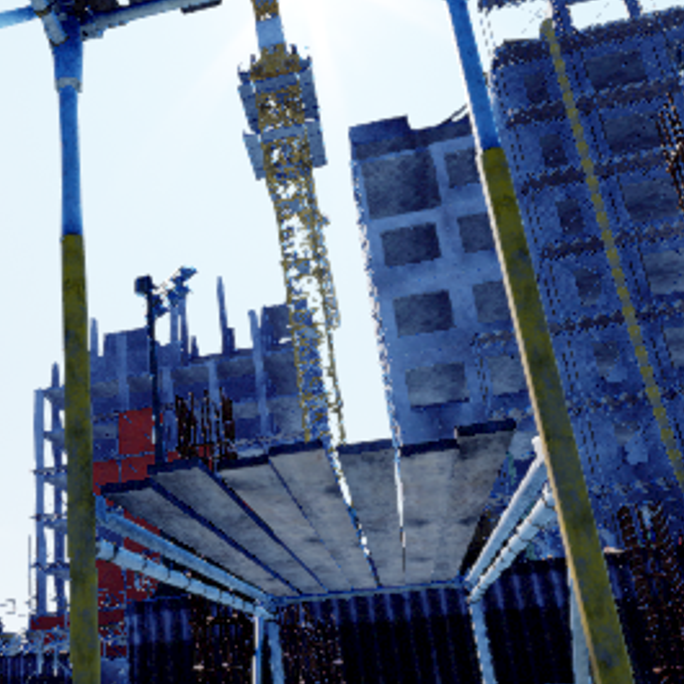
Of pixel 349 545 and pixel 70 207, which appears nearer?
pixel 70 207

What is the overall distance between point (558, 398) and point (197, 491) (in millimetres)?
1207

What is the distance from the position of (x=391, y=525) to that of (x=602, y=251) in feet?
140

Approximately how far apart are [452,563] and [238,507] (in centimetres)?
264

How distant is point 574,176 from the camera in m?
45.4

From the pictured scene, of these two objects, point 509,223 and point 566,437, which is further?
point 509,223

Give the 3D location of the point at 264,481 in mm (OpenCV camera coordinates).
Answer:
(-276, 479, 2777)

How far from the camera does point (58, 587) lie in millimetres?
67406

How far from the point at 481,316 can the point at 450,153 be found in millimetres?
9303

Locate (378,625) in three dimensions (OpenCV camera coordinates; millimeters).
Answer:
(888, 8097, 23491)

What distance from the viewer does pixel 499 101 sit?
159 feet

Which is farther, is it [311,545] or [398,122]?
[398,122]

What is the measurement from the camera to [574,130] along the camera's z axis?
4457 cm

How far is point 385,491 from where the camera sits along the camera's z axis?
3.14 m

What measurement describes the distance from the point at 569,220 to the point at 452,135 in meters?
9.43

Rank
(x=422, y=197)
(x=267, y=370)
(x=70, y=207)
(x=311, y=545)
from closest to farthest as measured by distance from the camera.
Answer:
(x=70, y=207)
(x=311, y=545)
(x=422, y=197)
(x=267, y=370)

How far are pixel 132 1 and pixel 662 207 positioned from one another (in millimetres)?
50082

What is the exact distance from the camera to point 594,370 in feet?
139

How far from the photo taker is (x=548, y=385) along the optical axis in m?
2.60

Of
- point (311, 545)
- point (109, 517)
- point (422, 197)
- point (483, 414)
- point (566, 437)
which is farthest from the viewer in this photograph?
point (422, 197)

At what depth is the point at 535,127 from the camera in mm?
47558

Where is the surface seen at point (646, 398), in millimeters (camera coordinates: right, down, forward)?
(13477, 2788, 40947)

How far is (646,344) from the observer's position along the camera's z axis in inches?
1678
